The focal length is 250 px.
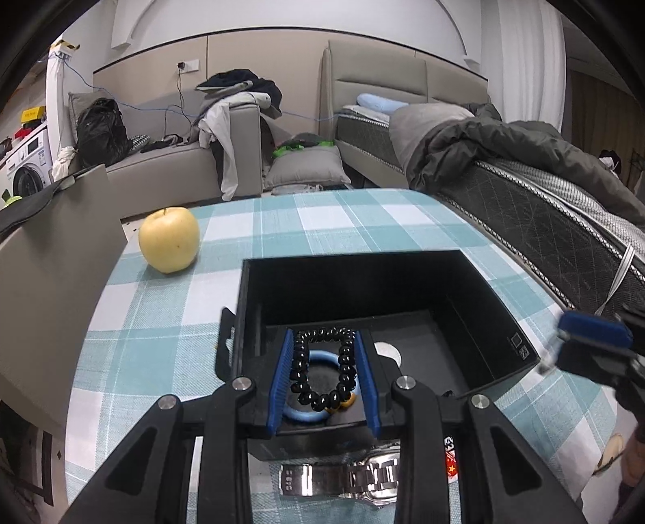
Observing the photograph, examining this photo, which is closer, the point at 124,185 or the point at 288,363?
the point at 288,363

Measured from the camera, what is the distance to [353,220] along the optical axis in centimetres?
37.3

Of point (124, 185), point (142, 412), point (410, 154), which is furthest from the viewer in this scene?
point (124, 185)

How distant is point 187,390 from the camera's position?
15.0 cm

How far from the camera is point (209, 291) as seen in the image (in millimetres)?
238

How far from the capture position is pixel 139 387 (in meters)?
0.143

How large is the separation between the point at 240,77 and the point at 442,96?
172.2 cm

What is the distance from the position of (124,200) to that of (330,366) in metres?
1.384

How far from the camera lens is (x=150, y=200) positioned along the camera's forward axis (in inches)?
41.33

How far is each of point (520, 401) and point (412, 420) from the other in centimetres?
18.4

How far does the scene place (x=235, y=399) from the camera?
0.219 ft

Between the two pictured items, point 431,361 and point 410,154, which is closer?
point 431,361

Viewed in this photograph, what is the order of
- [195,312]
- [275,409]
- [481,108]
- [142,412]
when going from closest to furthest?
[275,409] → [142,412] → [195,312] → [481,108]

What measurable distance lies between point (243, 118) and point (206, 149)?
228 mm

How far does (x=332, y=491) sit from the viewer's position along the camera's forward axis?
0.089 m

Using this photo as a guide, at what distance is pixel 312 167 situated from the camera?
4.355 feet

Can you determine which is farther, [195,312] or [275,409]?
[195,312]

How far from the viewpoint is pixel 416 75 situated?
1.558m

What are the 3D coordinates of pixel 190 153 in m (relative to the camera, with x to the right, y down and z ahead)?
(-0.625, -0.524, 0.993)

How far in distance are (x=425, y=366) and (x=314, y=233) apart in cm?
22.3

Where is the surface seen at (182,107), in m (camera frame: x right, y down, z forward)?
(-0.903, -1.025, 1.217)

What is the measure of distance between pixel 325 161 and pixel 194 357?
4.477ft

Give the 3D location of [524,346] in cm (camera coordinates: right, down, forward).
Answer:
(12.7, 5.1, 11.2)
